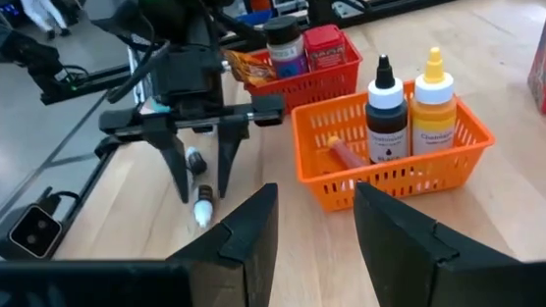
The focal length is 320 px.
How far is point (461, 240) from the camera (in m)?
0.065
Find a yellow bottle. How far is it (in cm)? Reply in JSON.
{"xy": [434, 104], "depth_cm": 24.3}
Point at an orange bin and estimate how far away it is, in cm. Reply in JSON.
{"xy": [436, 172], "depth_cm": 25.8}
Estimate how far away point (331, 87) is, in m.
0.415
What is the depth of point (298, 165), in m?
0.268
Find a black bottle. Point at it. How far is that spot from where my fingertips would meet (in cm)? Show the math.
Where the fingertips would meet: at (316, 195), depth ≈ 10.9 cm
Black bottle: at (386, 106), depth ≈ 25.2 cm
Ahead = object depth − fingertip depth = 25.2 − 10.9 = 14.3 cm
Right of the fingertips ≈ 7.0 cm
Down from the fingertips ≈ -4.6 cm
Distance = √(ahead² + right² + down²) = √(14.3² + 7.0² + (-4.6)²) = 16.6 cm
